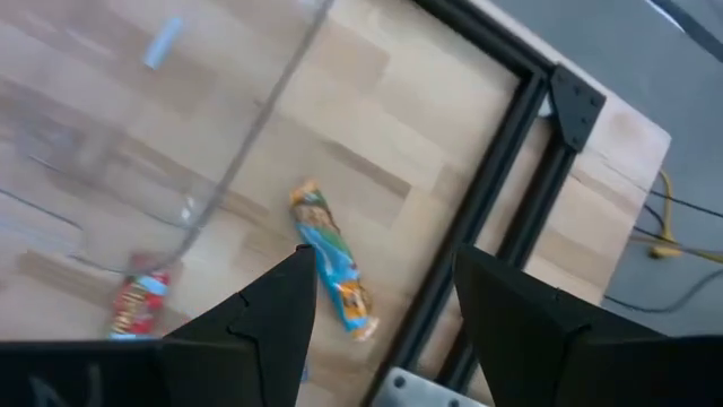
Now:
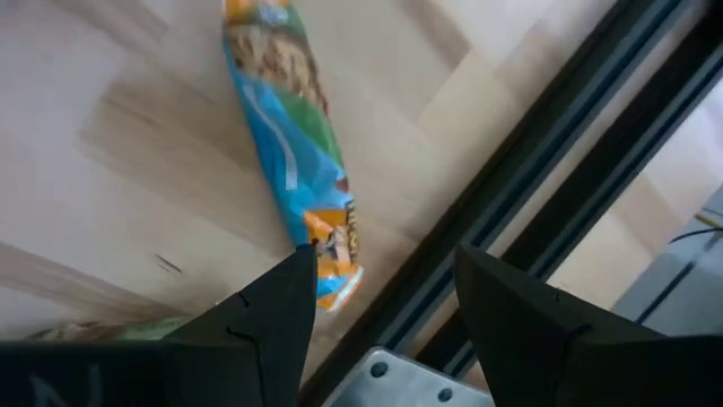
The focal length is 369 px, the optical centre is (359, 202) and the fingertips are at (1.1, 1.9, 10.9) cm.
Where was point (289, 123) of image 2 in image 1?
[323, 242]
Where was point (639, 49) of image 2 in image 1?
[507, 159]
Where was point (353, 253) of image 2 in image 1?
[367, 304]
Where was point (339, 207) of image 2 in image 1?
[353, 278]
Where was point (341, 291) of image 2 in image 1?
[366, 330]
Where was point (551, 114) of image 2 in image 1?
[468, 207]
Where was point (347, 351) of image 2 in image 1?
[379, 375]
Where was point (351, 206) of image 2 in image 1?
[360, 277]
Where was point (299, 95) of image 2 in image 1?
[326, 228]
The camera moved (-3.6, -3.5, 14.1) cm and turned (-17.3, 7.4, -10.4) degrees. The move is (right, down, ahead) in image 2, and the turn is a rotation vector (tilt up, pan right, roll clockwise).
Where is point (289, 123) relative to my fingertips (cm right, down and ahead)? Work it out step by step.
In image 1: (323, 242)
Lens distortion: small, but the point shifts too little to triangulate reliably
Depth by eye ≈ 13.4 cm
Right of the camera = (x − centre x) × depth / focal length = (289 − 359) × 13.4 / 369 = -2.5 cm
Down from the camera = (y − centre y) × depth / focal length = (123 − 202) × 13.4 / 369 = -2.9 cm
From the fingertips = (right, down, depth) − fingertips = (-2.5, -2.9, 13.4) − (1.1, 1.9, 10.9) = (-3.6, -4.8, 2.5) cm
Between the fingers? no
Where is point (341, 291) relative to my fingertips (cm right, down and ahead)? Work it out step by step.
In image 1: (366, 330)
Lens distortion: small
With the camera's turn undone = (366, 330) rotated by (17.3, -7.4, 10.4) degrees = (307, 210)
Disparity in y = 210 − 291 = -81 px
Pixels from centre = 210 − 202 = 8 px
Depth = (focal length × move down − pixels from centre × move ahead) / disparity = (369 × (-3.5) − 8 × 14.1) / (-81) = (-1291.5 − 112.8) / (-81) = -1404.3 / (-81) = 17.3 cm
Right of the camera = (x − centre x) × depth / focal length = (341 − 359) × 17.3 / 369 = -0.8 cm
Down from the camera = (y − centre y) × depth / focal length = (291 − 202) × 17.3 / 369 = 4.2 cm
From the fingertips = (right, down, depth) − fingertips = (-0.8, 4.2, 17.3) − (1.1, 1.9, 10.9) = (-1.9, 2.3, 6.4) cm
Between the fingers? no
